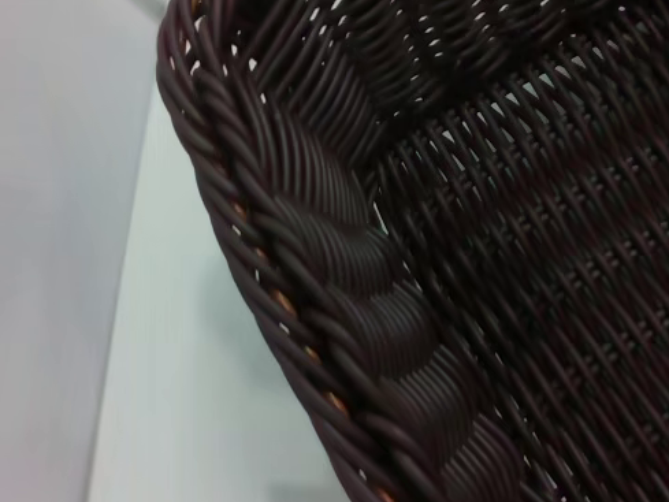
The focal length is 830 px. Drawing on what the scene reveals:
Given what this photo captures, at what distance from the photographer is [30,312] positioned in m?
0.310

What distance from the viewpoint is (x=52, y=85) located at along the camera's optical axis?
302mm

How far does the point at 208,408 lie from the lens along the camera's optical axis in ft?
1.173

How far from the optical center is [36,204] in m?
0.303

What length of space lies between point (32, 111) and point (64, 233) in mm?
52

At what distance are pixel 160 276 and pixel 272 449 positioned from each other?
8.9 cm

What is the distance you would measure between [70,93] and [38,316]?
8.6 cm

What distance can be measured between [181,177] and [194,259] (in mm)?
37

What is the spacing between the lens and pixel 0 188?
11.14 inches

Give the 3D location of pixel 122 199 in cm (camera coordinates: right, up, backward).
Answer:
(-9.2, 2.3, -35.6)

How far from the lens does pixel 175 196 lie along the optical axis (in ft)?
1.187

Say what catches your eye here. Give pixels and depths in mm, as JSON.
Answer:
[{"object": "table", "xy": [207, 426], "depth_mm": 357}]

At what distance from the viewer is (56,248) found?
1.045 ft

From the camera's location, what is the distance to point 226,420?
35.5cm

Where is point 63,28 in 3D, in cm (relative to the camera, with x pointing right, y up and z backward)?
(-9.9, 8.2, -30.2)
